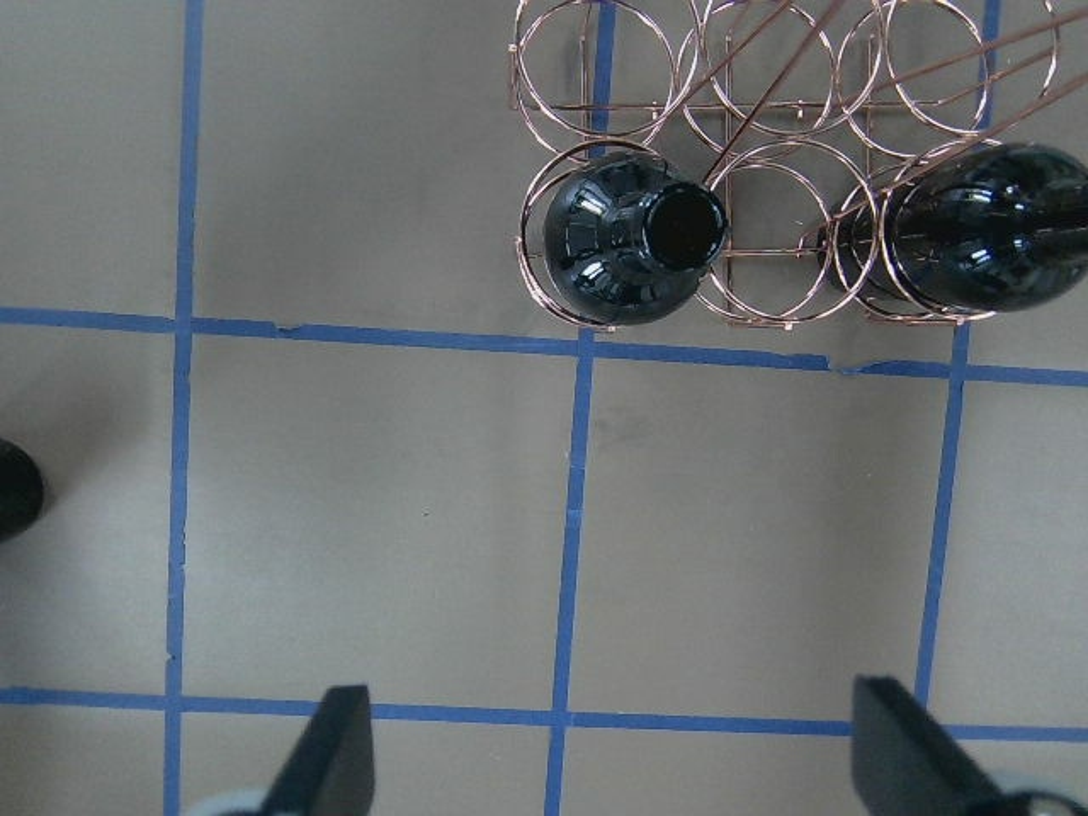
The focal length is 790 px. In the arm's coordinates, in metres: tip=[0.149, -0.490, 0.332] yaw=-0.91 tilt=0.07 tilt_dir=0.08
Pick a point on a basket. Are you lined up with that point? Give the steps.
Basket: at (764, 104)
Where the gripper would land: (549, 480)
Gap right in the image ≈ 0.131 m
Gap up in the image ≈ 0.225 m
Image right, in the arm's axes = (cos(yaw), sin(yaw)) = (cos(-0.91), sin(-0.91)) = (0.614, -0.790)
Image up, in the arm's axes = (-sin(yaw), cos(yaw)) = (0.790, 0.614)
Move = gap right × image right + gap up × image up = 0.131 × (0.614, -0.790) + 0.225 × (0.790, 0.614) = (0.258, 0.035) m
Target = tip + move = (0.149, -0.490) + (0.258, 0.035) = (0.407, -0.455) m
Distance to move = √(0.258² + 0.035²) = 0.260 m
Lined up (within 0.02 m)? 0.260 ≥ 0.02, so no
